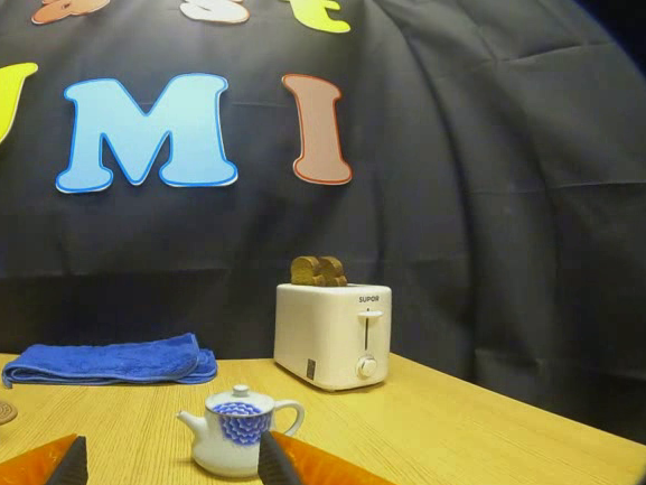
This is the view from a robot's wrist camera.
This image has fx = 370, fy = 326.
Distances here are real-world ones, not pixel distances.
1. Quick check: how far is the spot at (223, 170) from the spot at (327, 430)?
Just about 18.2 inches.
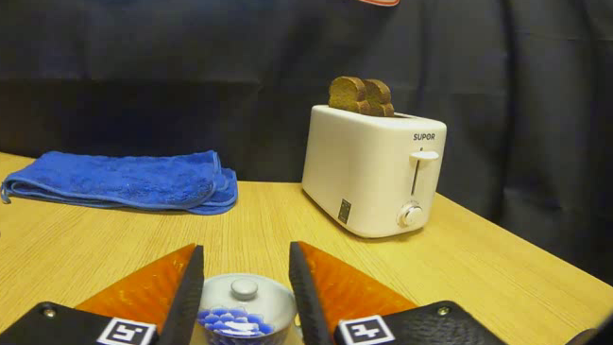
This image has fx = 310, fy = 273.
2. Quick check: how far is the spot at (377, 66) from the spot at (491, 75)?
Just about 11.0 inches.
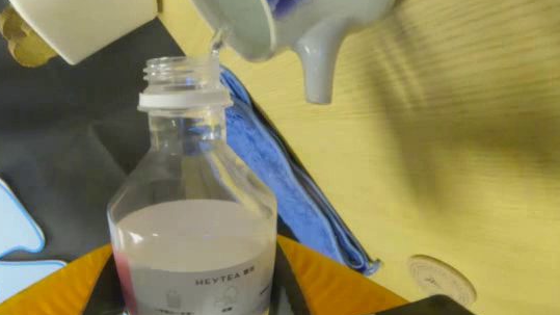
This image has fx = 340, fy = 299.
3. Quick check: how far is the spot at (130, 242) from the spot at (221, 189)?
Just about 1.4 inches.
